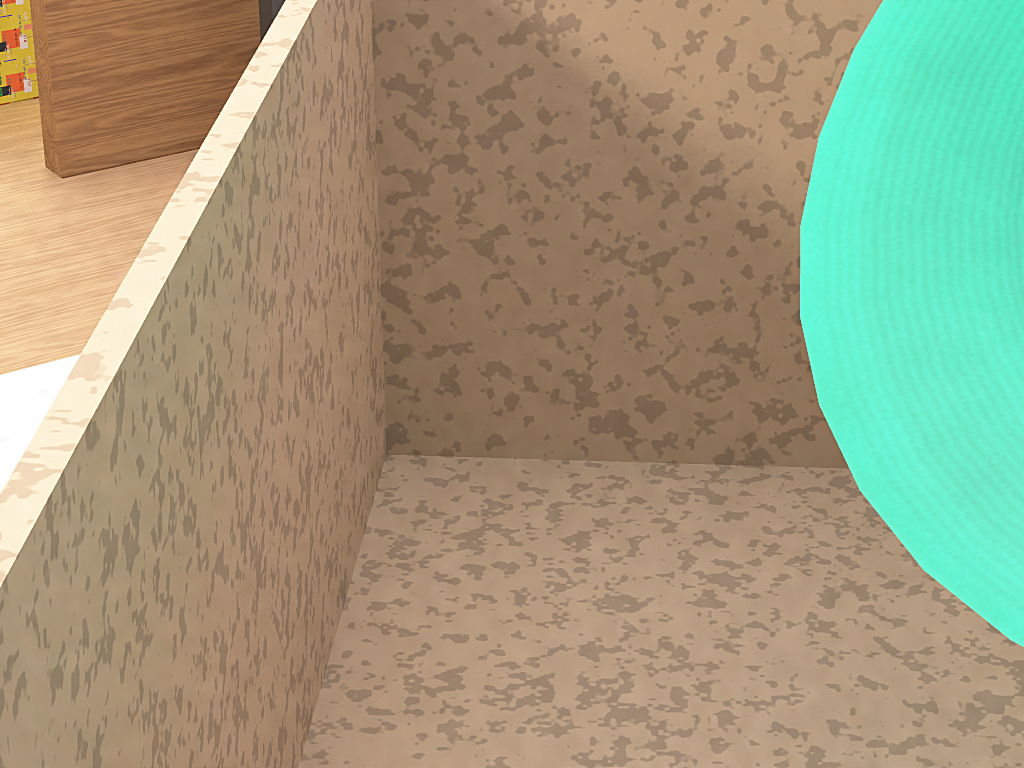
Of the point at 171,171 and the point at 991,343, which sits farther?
the point at 171,171

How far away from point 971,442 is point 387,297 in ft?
0.663

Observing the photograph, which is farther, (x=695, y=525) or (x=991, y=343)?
(x=695, y=525)

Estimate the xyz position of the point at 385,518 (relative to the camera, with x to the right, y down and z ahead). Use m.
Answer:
(-0.025, 0.027, 0.484)

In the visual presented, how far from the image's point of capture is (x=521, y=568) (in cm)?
46.5

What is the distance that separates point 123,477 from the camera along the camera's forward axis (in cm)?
27.5

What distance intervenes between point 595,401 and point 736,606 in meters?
0.066

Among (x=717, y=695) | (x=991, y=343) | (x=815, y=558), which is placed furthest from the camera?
(x=815, y=558)

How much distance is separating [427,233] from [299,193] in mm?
99

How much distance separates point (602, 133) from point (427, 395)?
0.068 meters

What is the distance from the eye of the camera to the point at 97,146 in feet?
10.608

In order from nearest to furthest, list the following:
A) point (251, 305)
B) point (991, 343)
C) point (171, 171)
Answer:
1. point (991, 343)
2. point (251, 305)
3. point (171, 171)

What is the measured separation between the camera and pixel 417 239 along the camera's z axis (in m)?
0.488

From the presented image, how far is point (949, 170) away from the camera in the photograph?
0.344m

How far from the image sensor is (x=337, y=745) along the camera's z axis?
0.411m

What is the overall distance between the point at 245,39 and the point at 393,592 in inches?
114.56

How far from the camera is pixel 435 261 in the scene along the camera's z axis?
0.490m

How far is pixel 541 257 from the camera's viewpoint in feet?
1.599

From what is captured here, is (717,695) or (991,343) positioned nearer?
(991,343)

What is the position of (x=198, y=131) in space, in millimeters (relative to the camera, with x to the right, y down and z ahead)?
(-429, -345, 3312)

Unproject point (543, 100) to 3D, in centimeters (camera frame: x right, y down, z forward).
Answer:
(0.6, -5.5, 47.3)

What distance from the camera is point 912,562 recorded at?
18.36 inches

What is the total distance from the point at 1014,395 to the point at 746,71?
165mm
